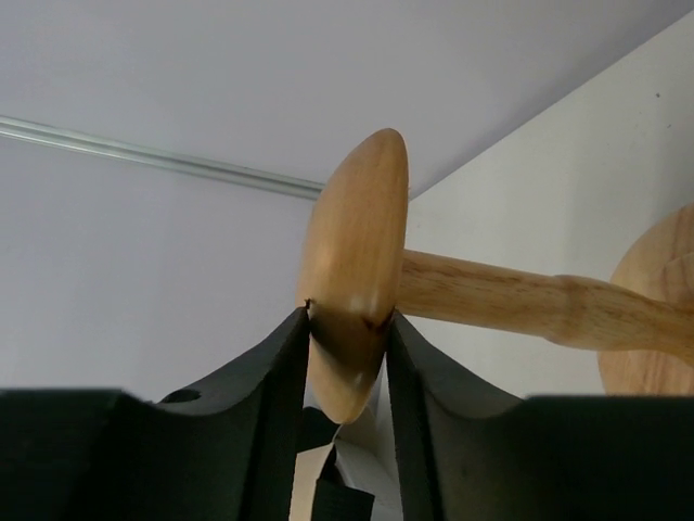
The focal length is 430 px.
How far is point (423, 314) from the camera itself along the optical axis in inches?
6.81

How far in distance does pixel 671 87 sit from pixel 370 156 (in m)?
0.29

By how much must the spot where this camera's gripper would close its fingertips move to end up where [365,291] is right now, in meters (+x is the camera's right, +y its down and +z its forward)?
(0.006, -0.009, -0.031)

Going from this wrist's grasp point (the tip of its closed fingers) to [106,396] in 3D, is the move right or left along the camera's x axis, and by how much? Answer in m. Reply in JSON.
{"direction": "left", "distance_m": 0.018}

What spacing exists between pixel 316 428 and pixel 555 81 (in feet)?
1.85

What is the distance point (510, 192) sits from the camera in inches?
18.53

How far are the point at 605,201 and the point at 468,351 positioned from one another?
0.23 meters

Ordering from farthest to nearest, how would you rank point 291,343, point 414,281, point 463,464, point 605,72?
point 605,72, point 414,281, point 291,343, point 463,464

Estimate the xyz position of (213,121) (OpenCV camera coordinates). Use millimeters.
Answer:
(-197, -206, 616)

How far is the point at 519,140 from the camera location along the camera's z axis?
1.555 feet

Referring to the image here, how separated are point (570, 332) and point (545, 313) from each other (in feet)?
0.06

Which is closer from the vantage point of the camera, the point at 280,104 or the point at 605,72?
the point at 605,72

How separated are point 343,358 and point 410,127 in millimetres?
471

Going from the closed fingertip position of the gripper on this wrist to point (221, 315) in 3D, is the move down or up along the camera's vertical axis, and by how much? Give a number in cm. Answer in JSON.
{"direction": "down", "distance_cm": 8.4}

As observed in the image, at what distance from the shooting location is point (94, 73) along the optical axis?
1.742ft

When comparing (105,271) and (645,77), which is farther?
(105,271)

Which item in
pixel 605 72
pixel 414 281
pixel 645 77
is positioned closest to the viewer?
pixel 414 281

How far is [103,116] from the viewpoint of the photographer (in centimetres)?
65.7

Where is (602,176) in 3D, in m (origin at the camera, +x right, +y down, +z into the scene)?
(0.209, -0.070, 0.341)

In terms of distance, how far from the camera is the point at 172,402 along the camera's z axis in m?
0.07

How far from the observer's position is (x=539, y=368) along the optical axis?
36.5 centimetres

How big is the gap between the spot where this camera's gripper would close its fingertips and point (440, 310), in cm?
4.5

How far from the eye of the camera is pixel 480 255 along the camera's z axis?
50.8cm

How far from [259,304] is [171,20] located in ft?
1.68

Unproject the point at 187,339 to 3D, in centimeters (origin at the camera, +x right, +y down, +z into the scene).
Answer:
(-29.6, 14.3, 77.5)

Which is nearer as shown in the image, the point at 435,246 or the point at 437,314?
the point at 437,314

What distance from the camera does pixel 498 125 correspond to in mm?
504
